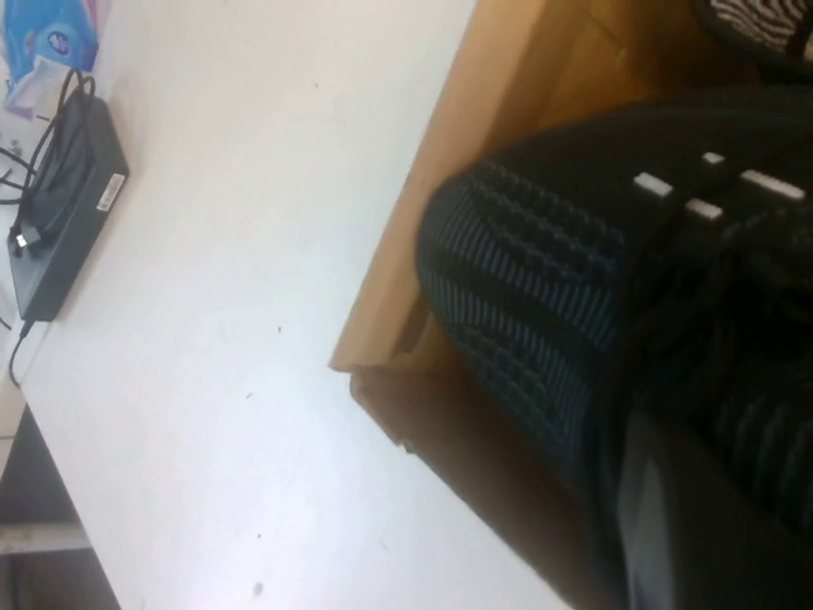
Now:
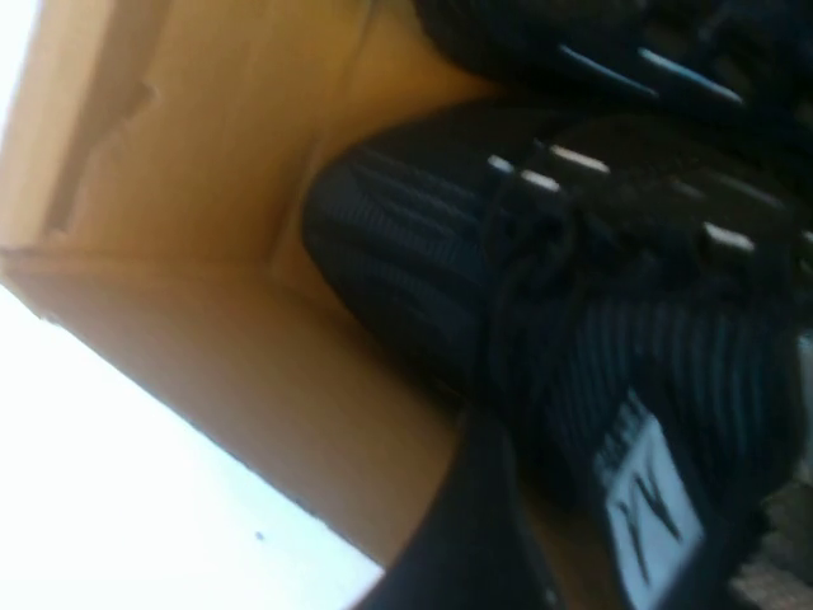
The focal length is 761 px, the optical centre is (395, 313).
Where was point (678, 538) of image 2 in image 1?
out of view
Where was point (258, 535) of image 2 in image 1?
out of view
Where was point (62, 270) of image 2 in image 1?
[403, 388]
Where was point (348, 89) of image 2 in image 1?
hidden
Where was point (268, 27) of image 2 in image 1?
hidden
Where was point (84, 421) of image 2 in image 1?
[371, 510]
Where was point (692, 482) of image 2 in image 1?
out of view
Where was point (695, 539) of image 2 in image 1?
out of view
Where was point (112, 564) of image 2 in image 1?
out of view
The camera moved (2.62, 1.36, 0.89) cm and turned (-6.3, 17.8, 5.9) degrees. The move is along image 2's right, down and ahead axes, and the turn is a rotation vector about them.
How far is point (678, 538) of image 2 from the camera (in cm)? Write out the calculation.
In image 1: out of view, so can't triangulate
Depth ≈ 14.7 cm
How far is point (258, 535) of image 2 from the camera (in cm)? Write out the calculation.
In image 1: out of view, so can't triangulate
Depth ≈ 33.2 cm
